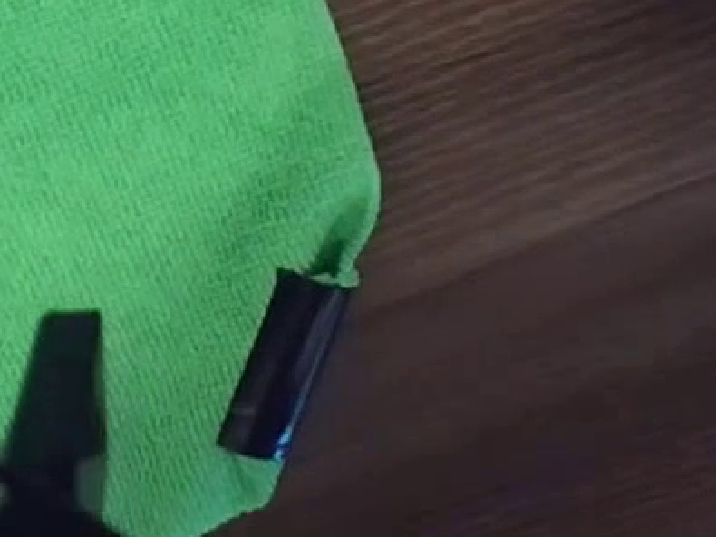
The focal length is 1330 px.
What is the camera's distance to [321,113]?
303mm

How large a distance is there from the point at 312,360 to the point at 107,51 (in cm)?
8.6

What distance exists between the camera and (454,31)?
0.305 m

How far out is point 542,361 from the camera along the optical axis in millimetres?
342

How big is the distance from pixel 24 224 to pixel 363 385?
94mm

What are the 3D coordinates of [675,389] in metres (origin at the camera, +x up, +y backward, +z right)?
(-0.031, -0.353, 0.081)

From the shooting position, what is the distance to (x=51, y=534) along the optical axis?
0.111 meters

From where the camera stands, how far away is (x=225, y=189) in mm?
305

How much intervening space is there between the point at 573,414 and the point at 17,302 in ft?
0.474

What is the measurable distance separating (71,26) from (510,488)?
166mm

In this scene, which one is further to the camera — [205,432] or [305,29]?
[205,432]

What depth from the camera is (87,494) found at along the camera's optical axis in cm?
13.0

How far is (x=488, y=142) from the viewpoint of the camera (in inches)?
12.47

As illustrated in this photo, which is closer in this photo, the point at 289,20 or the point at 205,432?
the point at 289,20

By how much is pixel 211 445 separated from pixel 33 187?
0.078 meters

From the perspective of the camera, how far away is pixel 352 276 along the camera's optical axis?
0.315m

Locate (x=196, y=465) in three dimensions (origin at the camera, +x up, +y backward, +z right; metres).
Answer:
(-0.048, -0.327, -0.040)

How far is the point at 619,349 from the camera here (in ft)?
1.131

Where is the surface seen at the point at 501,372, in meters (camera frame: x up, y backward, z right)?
(-0.026, -0.341, 0.035)

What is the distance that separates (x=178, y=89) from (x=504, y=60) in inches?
2.99
